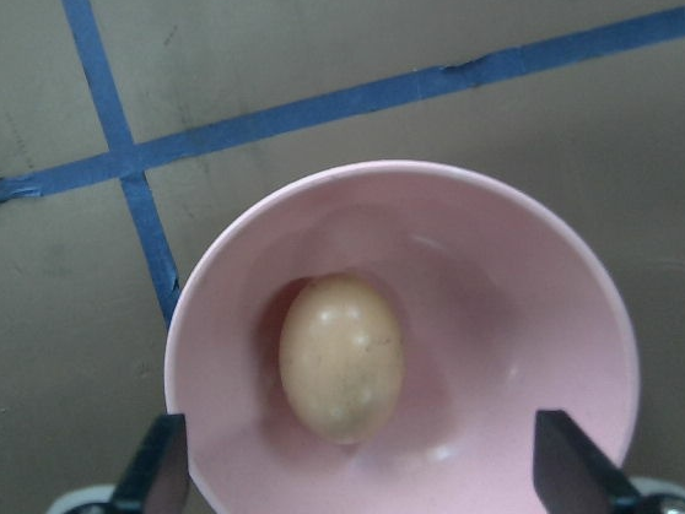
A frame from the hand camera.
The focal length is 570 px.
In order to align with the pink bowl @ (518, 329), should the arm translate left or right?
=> Right.
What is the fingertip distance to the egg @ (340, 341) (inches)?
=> 1.2 inches.
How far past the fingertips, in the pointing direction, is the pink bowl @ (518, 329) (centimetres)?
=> 3.4 centimetres.
